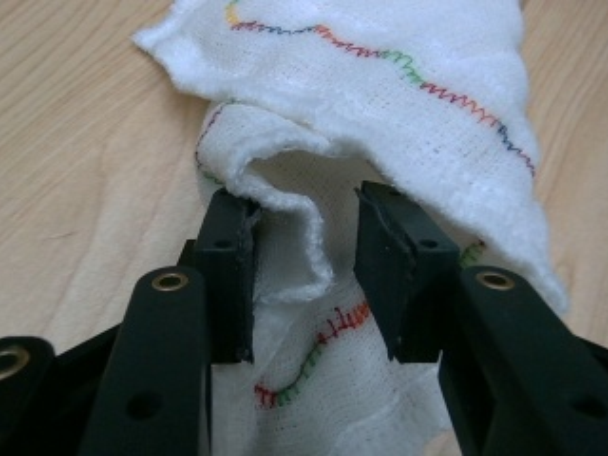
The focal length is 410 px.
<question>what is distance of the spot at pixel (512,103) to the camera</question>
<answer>About 0.105 m</answer>
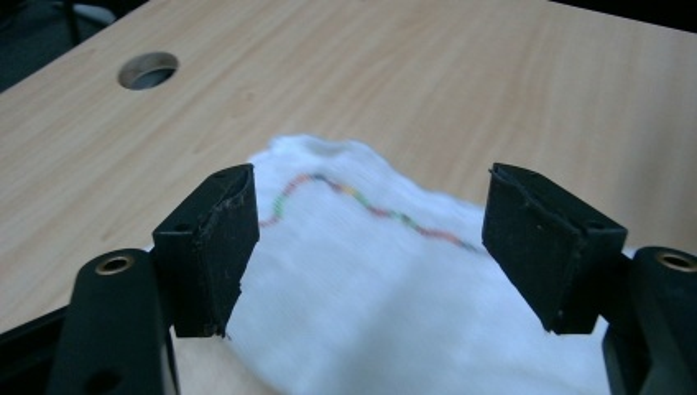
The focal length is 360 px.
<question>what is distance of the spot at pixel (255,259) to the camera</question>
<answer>About 0.190 m</answer>
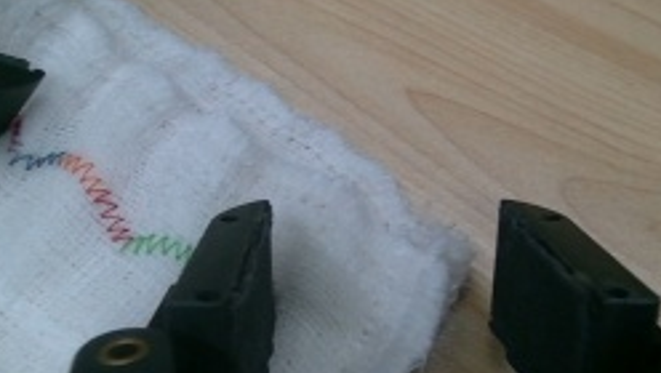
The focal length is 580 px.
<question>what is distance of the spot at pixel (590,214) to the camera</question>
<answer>About 0.121 m</answer>
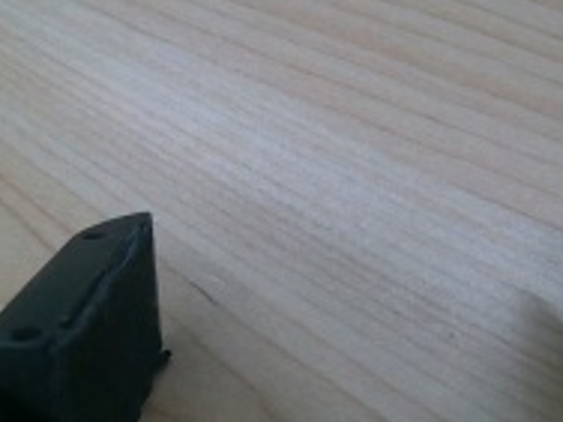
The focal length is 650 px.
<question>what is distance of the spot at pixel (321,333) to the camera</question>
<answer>About 0.107 m</answer>
